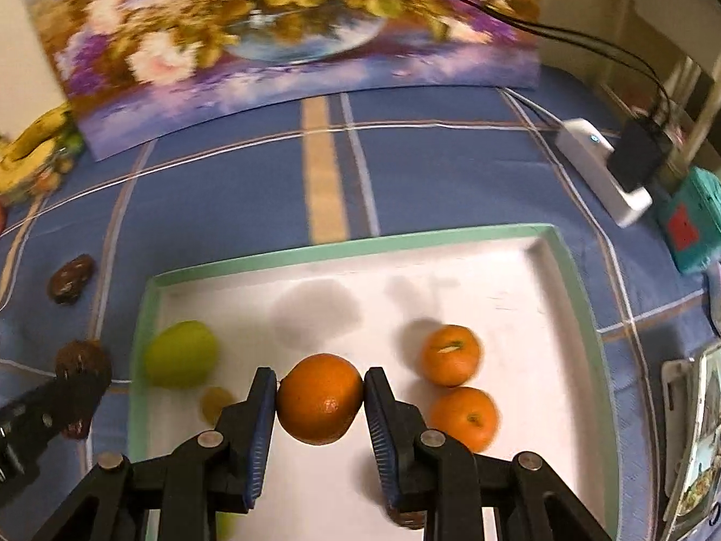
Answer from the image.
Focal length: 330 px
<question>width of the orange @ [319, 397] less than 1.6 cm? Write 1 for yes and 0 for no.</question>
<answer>0</answer>
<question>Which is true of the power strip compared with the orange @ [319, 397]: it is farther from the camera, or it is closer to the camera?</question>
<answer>Farther</answer>
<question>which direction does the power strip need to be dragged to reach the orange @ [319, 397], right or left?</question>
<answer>Left</answer>
